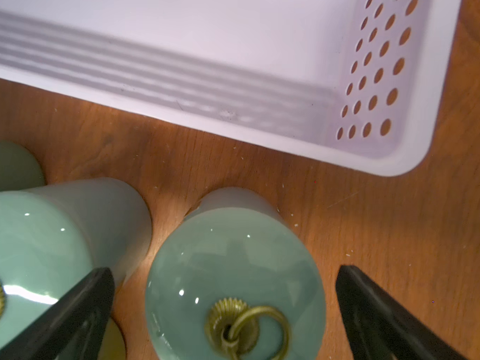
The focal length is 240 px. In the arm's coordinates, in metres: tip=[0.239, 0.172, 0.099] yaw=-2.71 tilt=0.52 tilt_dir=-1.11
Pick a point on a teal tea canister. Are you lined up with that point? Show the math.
Teal tea canister: at (236, 303)
Spot straight below the gripper: (228, 282)
Offset right in the image ≈ 0.003 m
Offset up in the image ≈ -0.005 m
Image right, in the arm's axes = (cos(yaw), sin(yaw)) = (cos(-2.71), sin(-2.71)) = (-0.908, -0.418)
Image up, in the arm's axes = (-sin(yaw), cos(yaw)) = (0.418, -0.908)
Move = offset right · image right + offset up · image up = 0.003 · (-0.908, -0.418) + (-0.005) · (0.418, -0.908) = (-0.005, 0.003) m
Target = tip + move = (0.239, 0.172) + (-0.005, 0.003) = (0.234, 0.175) m
Distance to move = √((-0.005)² + 0.003²) = 0.006 m
Lined up (within 0.02 m)? 0.006 < 0.02, so yes
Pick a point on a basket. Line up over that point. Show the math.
Basket: at (266, 43)
Spot straight below the gripper: (228, 282)
Offset right in the image ≈ 0.028 m
Offset up in the image ≈ 0.132 m
Image right, in the arm's axes = (cos(yaw), sin(yaw)) = (cos(-2.71), sin(-2.71)) = (-0.908, -0.418)
Image up, in the arm's axes = (-sin(yaw), cos(yaw)) = (0.418, -0.908)
Move = offset right · image right + offset up · image up = 0.028 · (-0.908, -0.418) + 0.132 · (0.418, -0.908) = (0.030, -0.132) m
Target = tip + move = (0.239, 0.172) + (0.030, -0.132) = (0.269, 0.040) m
Distance to move = √(0.030² + (-0.132)²) = 0.135 m
Already lined up (within 0.02 m)? 0.135 ≥ 0.02, so no
